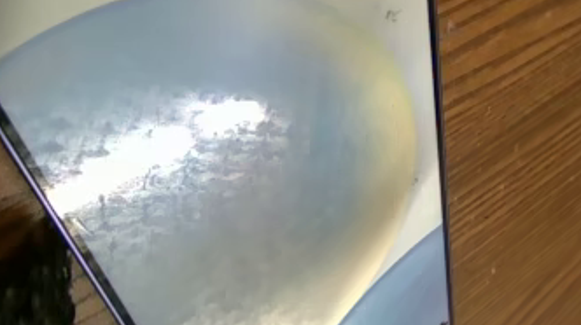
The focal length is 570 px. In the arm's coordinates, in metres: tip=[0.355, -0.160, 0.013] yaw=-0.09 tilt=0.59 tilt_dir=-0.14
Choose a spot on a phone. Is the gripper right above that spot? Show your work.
Phone: pixel (181, 4)
Spot straight below the gripper: (273, 216)
Error right in the picture: about -0.012 m
Error up in the picture: about 0.046 m
Picture right, in the arm's axes = (cos(yaw), sin(yaw)) = (cos(-0.09), sin(-0.09)) = (0.996, -0.090)
Picture up, in the arm's axes = (-sin(yaw), cos(yaw)) = (0.090, 0.996)
Move = error right * picture right + error up * picture up = -0.012 * (0.996, -0.090) + 0.046 * (0.090, 0.996) = (-0.008, 0.047) m
Target = tip + move = (0.355, -0.160) + (-0.008, 0.047) = (0.347, -0.113) m
Length of the move = sqrt((-0.008)^2 + 0.047^2) = 0.048 m
Lined up (within 0.02 m)? 0.048 >= 0.02, so no
